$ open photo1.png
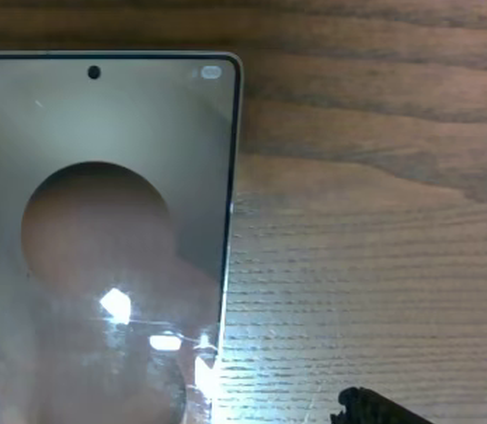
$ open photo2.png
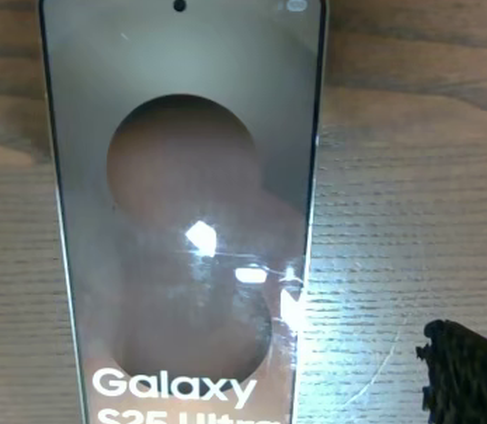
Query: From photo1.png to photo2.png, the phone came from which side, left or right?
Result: Left
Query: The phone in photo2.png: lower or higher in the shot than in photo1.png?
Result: Higher
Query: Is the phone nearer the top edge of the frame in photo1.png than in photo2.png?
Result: No
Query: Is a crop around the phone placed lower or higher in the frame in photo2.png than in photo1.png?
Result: Higher
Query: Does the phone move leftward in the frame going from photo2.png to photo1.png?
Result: Yes
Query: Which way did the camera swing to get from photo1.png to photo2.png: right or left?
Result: Left
